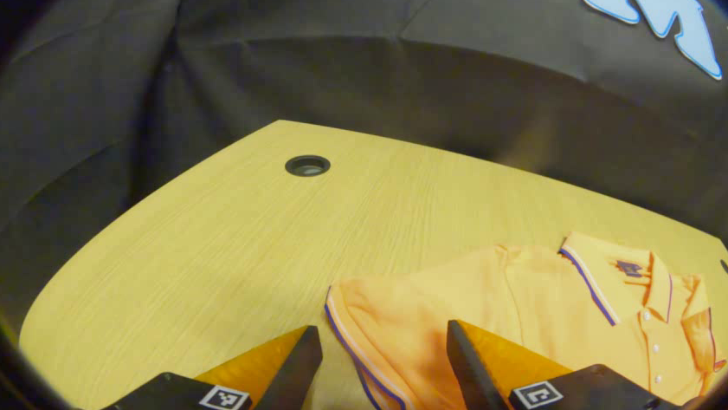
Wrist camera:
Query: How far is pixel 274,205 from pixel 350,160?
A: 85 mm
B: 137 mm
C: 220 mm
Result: B
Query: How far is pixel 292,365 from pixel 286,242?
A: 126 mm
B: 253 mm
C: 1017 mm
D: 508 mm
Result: A
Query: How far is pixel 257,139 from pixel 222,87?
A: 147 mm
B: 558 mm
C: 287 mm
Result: C
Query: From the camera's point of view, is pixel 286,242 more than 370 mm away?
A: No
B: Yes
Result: A
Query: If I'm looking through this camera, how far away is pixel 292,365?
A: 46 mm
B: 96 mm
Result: B
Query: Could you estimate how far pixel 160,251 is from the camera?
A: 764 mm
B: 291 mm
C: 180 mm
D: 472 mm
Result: C
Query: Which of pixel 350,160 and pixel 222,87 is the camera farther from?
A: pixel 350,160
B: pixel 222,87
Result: B
